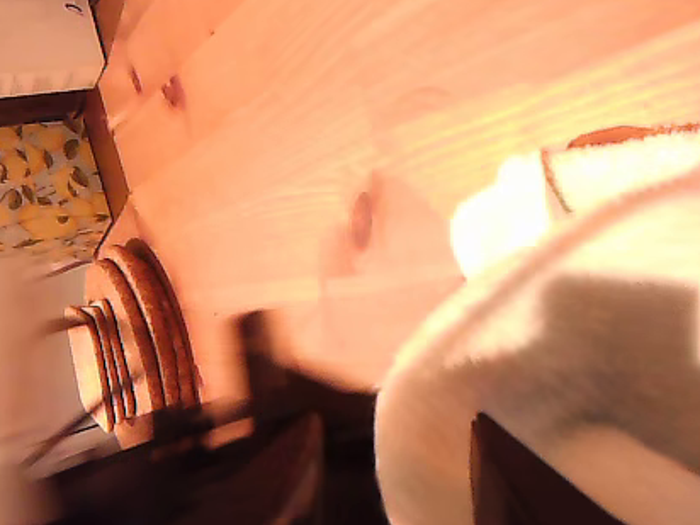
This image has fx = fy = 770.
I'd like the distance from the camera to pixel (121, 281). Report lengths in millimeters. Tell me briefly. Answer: Measured from the camera, pixel (121, 281) is 617 mm away.
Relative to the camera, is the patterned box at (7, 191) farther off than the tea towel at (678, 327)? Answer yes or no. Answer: yes
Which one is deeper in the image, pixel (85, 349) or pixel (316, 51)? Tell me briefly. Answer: Of pixel (316, 51) and pixel (85, 349), the one sitting further away is pixel (85, 349).
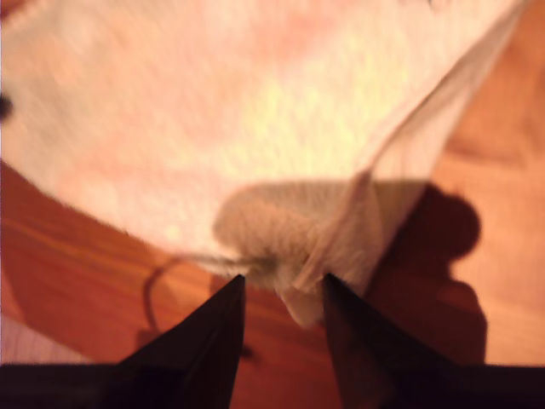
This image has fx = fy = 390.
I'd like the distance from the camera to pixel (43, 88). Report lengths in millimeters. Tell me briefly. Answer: Measured from the camera, pixel (43, 88) is 212 mm away.
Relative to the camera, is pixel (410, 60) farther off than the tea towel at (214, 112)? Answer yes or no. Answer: no
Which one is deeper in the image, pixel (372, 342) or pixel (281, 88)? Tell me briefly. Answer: Of pixel (281, 88) and pixel (372, 342), the one sitting further away is pixel (281, 88).
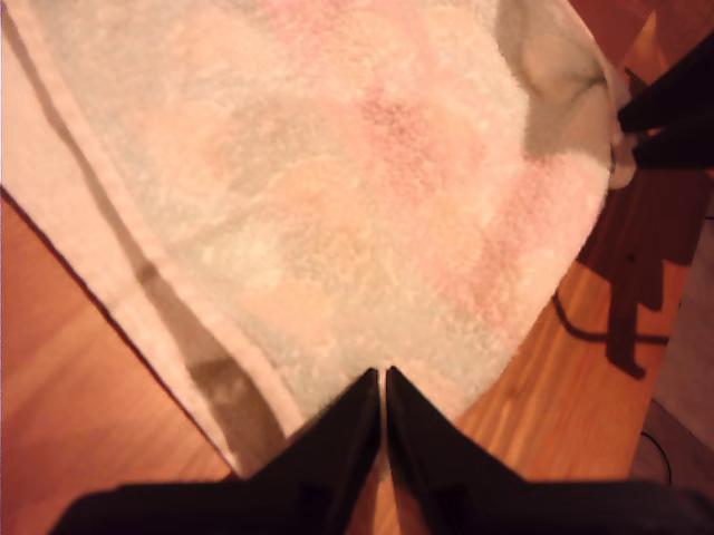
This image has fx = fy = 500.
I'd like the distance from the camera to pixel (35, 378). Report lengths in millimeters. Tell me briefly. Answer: Measured from the camera, pixel (35, 378) is 121 mm away.
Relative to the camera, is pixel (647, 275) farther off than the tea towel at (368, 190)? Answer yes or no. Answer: yes
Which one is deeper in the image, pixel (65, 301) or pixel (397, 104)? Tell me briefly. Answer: Of pixel (397, 104) and pixel (65, 301), the one sitting further away is pixel (397, 104).
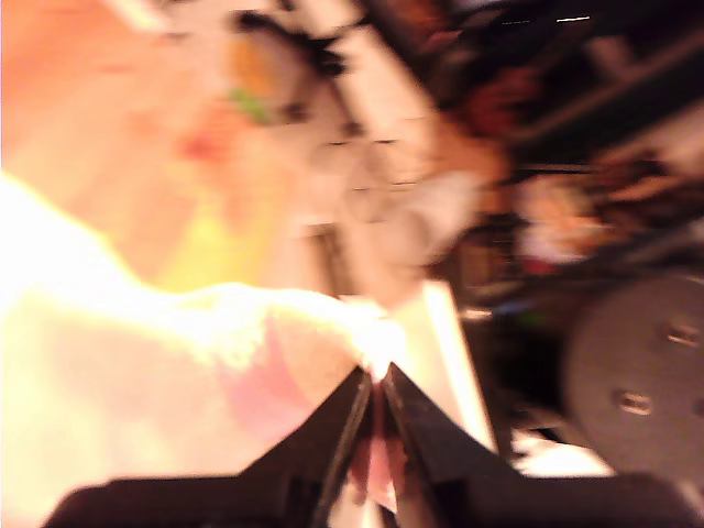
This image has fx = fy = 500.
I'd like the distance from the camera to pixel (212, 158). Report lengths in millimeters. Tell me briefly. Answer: Measured from the camera, pixel (212, 158) is 515 mm away.
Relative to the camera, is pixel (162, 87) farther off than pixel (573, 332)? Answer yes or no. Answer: yes
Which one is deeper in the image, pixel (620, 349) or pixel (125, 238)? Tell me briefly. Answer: Of pixel (125, 238) and pixel (620, 349), the one sitting further away is pixel (125, 238).
